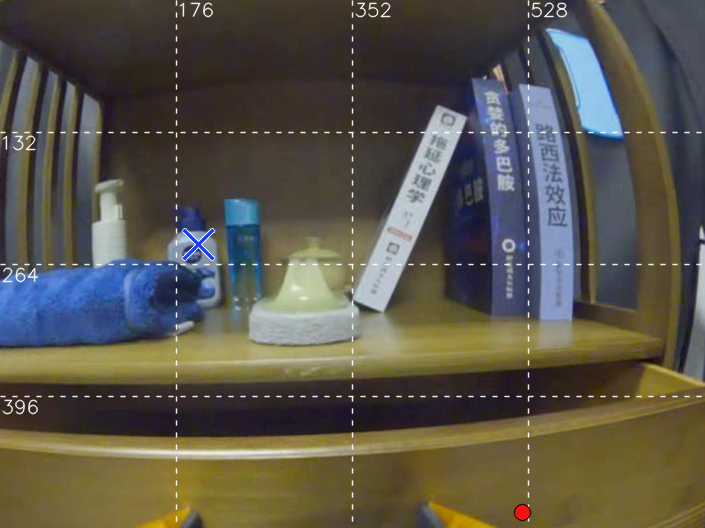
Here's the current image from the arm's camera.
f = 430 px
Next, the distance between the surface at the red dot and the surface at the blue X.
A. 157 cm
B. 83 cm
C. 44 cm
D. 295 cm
C
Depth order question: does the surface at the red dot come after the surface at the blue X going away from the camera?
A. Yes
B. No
B
